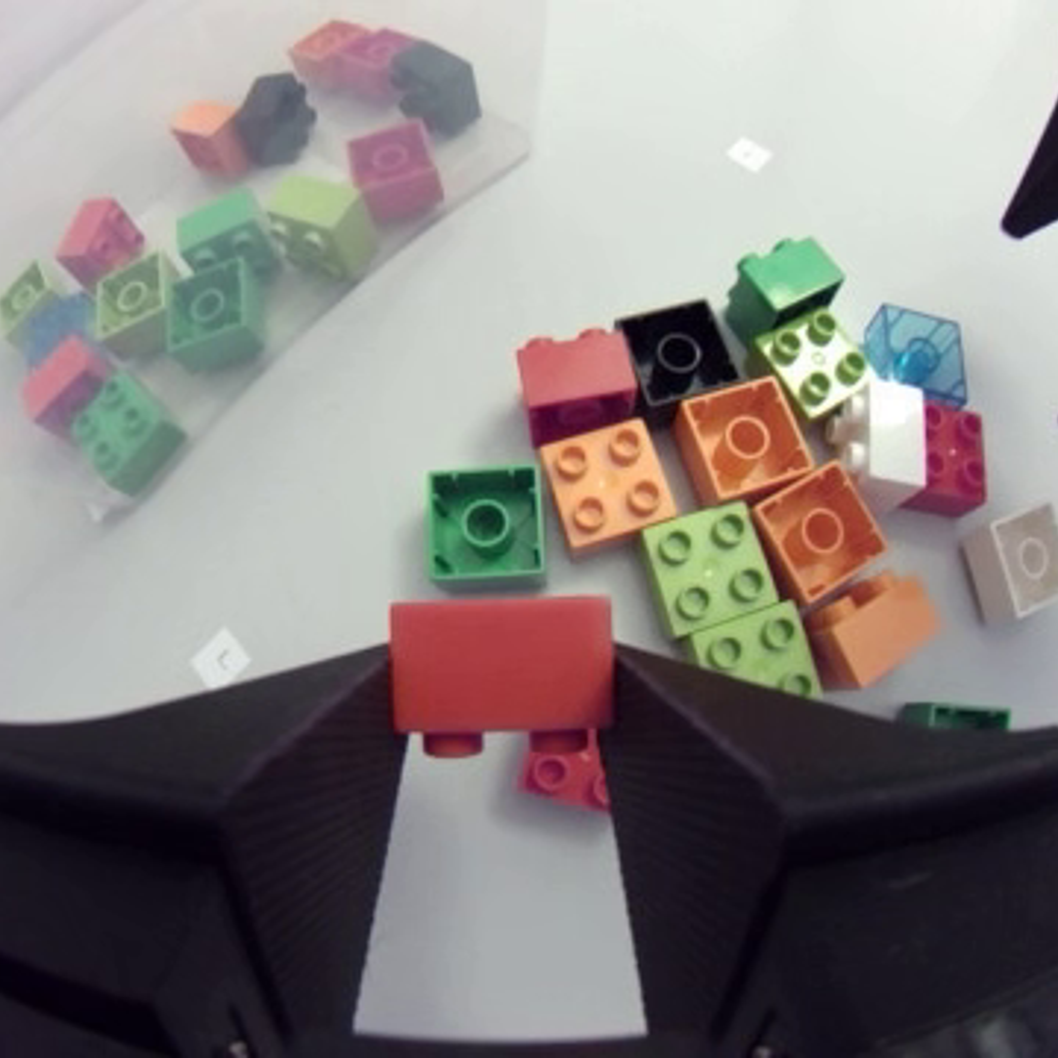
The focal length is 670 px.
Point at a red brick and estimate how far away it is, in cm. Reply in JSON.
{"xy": [504, 662], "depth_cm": 9.6}
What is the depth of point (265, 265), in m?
0.189
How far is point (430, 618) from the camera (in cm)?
9.7
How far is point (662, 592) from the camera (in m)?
0.174
